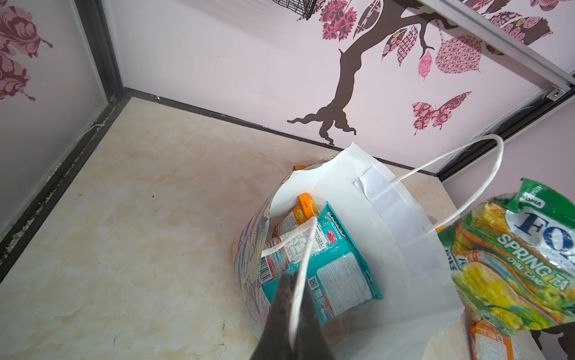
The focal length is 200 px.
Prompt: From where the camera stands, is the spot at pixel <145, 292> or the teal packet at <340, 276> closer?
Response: That would be the teal packet at <340, 276>.

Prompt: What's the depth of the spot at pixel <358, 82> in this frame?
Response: Roughly 58.0 centimetres.

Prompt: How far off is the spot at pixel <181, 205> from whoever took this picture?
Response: It's roughly 39.9 centimetres from the lens.

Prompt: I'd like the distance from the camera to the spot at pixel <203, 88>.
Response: Looks like 54.7 centimetres.

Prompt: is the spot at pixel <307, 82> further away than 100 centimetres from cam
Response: no

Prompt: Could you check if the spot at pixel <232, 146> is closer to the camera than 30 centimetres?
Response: no

